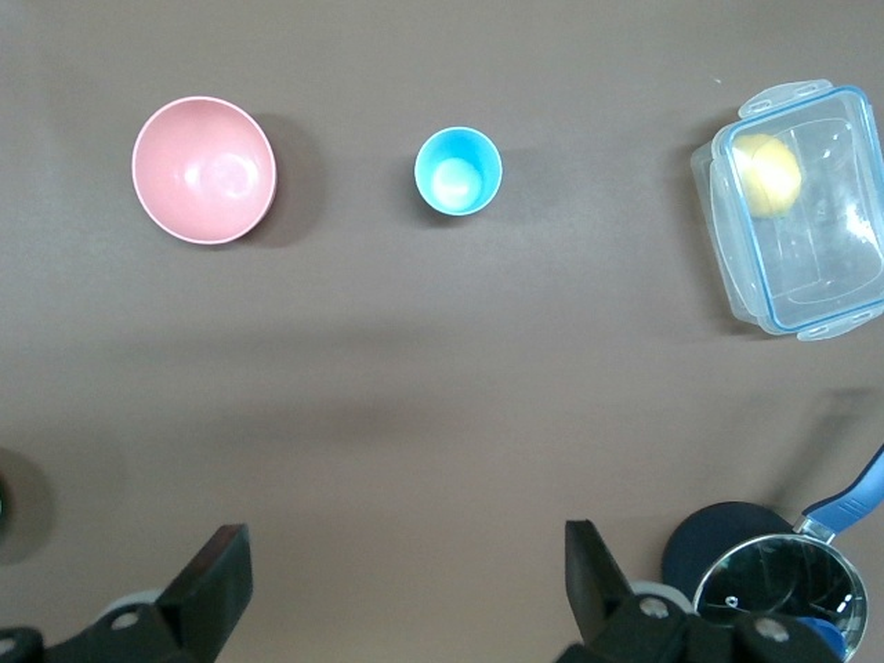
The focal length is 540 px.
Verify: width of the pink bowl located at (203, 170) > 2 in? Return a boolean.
True
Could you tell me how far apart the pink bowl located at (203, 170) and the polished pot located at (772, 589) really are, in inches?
Roughly 28.9 in.
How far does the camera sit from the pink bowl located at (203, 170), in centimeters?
Roughly 53.6 cm.
